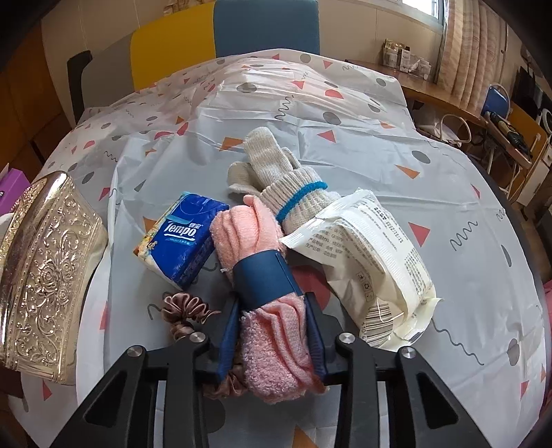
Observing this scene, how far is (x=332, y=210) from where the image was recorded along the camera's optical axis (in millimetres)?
135

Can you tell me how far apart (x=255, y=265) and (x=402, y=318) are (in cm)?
9.1

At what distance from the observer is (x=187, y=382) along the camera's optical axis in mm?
52

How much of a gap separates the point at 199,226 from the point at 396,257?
0.440ft

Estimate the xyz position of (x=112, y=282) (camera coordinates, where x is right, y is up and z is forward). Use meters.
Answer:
(-0.146, -0.038, 0.152)

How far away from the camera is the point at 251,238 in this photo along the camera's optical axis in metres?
0.119

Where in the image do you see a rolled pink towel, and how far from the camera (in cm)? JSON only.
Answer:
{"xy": [269, 338], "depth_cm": 9.2}

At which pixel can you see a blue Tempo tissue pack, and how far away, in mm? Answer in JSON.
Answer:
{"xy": [183, 237], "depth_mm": 145}

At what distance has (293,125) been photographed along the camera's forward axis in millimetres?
254

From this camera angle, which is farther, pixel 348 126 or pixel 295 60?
pixel 295 60

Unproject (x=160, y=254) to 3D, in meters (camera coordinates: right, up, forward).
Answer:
(-0.080, -0.010, 0.137)

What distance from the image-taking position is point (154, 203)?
19.9 cm

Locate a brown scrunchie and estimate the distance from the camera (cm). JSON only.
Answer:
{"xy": [183, 310], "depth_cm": 11.8}

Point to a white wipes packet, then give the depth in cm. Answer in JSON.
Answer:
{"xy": [373, 262], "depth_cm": 10.7}

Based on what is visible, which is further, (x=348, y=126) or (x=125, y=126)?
(x=125, y=126)

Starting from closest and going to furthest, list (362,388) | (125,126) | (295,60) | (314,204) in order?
(362,388)
(314,204)
(125,126)
(295,60)

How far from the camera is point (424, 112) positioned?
0.527m

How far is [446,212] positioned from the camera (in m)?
0.176

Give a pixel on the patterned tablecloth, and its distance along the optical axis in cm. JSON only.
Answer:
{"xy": [311, 103], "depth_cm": 27.4}

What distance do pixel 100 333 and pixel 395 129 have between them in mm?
459

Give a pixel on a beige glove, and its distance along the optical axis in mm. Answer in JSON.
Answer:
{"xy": [276, 168], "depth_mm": 160}

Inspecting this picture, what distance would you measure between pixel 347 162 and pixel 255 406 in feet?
0.803

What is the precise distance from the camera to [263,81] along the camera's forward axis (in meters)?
0.273
